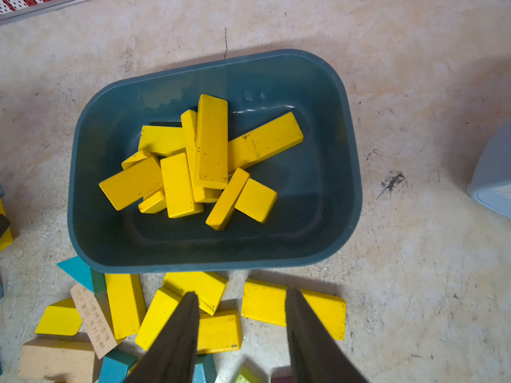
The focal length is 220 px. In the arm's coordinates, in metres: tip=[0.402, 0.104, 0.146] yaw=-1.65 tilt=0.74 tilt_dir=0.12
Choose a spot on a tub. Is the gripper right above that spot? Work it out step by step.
Tub: pixel (262, 259)
Going straight down, the gripper lands at: (263, 273)
Offset right in the image ≈ 0.005 m
Offset up in the image ≈ 0.015 m
Image right, in the arm's axes = (cos(yaw), sin(yaw)) = (cos(-1.65), sin(-1.65)) = (-0.079, -0.997)
Image up, in the arm's axes = (-sin(yaw), cos(yaw)) = (0.997, -0.079)
Move = offset right · image right + offset up · image up = 0.005 · (-0.079, -0.997) + 0.015 · (0.997, -0.079) = (0.015, -0.006) m
New position = tip + move = (0.402, 0.104) + (0.015, -0.006) = (0.417, 0.098) m
Distance to move = √(0.015² + (-0.006)²) = 0.016 m
Lined up (within 0.02 m)? 0.016 < 0.02, so yes
